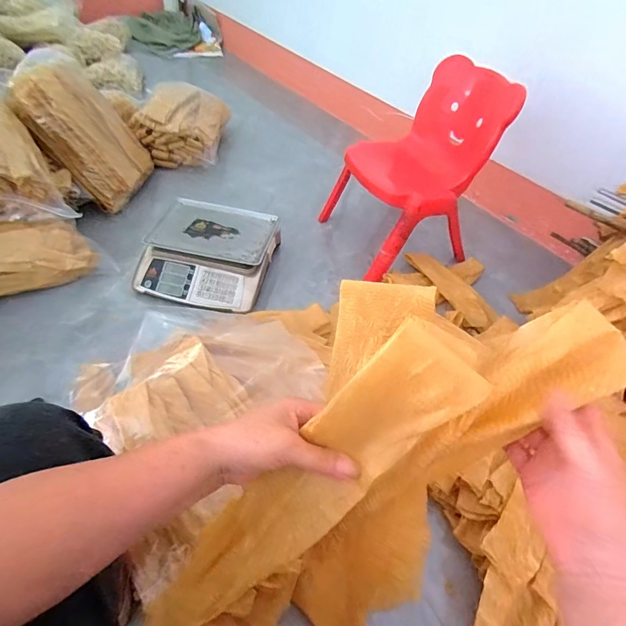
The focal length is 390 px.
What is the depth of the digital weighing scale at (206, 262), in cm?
113.2
